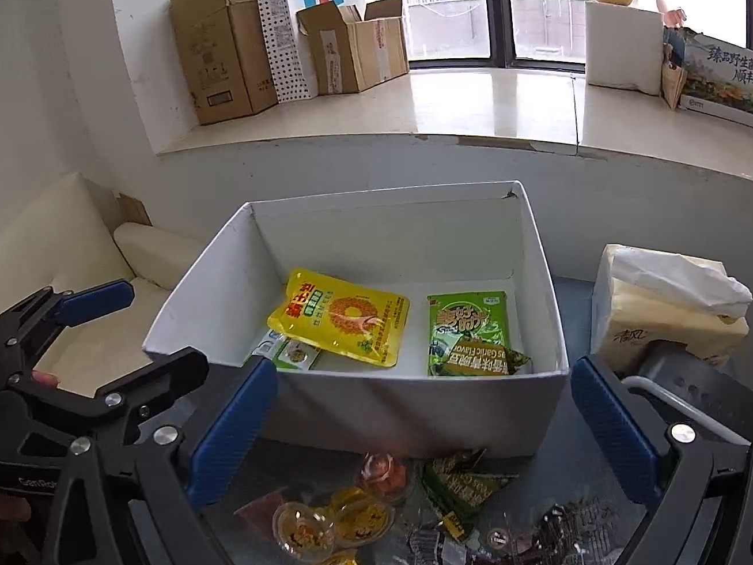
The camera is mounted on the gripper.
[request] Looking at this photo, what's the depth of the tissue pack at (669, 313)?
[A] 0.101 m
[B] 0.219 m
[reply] B
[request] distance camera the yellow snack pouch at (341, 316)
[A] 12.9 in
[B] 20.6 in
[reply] A
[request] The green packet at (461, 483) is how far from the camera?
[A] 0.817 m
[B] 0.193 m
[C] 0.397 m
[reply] B
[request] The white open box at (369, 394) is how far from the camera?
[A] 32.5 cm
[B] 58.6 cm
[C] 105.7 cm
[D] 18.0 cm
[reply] D
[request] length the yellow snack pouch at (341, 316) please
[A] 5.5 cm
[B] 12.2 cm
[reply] B
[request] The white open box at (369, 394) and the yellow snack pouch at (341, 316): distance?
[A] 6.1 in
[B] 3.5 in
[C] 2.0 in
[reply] A
